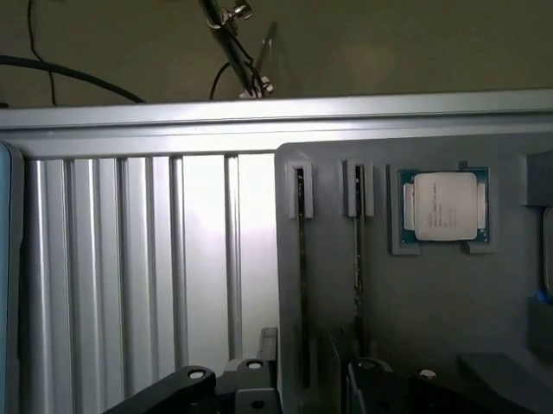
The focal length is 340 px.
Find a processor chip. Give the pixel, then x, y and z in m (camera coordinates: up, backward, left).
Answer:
(445, 207), at (0.002, -0.208, -0.104)

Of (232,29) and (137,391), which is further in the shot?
(232,29)

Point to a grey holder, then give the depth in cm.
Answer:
[432, 319], 22.3 cm

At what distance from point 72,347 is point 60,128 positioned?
0.162 meters

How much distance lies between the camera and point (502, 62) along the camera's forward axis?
105.7cm

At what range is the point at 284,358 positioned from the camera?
226mm

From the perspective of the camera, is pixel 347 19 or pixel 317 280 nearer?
pixel 317 280

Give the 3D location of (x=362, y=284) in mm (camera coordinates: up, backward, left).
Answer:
(-48, -223, -57)

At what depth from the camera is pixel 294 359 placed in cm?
21.9

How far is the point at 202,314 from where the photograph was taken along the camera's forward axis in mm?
243

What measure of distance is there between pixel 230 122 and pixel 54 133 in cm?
13.2

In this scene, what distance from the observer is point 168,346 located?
245mm

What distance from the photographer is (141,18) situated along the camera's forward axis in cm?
112.8

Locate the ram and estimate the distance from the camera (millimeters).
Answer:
(299, 258), 221 millimeters

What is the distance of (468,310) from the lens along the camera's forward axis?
0.726ft

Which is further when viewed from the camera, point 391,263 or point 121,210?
point 121,210

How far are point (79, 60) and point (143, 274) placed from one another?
1.199 m

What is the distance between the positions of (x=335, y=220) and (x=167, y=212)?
4.67 inches

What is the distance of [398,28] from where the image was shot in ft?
3.528

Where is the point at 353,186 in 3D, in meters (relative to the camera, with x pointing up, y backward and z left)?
(0.015, -0.205, -0.047)
